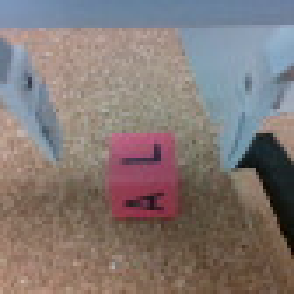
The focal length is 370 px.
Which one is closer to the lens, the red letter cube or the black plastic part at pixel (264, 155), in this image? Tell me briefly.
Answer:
The nearer one is the red letter cube.
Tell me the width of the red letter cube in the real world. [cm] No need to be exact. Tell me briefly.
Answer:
3 centimeters
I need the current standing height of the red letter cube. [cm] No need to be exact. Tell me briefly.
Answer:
It stands 4 centimeters high.
